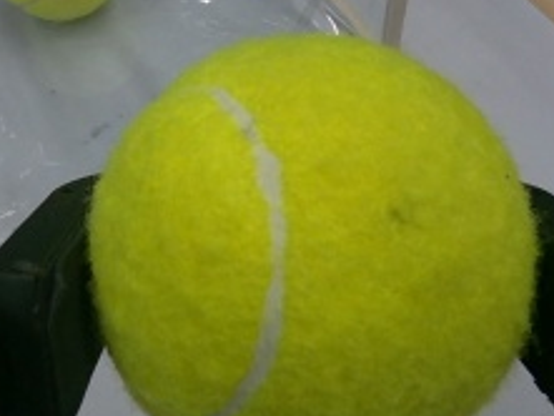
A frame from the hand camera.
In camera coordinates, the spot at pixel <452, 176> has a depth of 6.8cm.
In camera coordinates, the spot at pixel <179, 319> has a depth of 6.5cm.
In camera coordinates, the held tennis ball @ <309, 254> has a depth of 6.2cm.
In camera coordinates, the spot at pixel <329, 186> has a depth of 6.3cm.
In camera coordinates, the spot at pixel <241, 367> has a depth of 6.4cm.
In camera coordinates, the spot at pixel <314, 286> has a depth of 6.2cm.
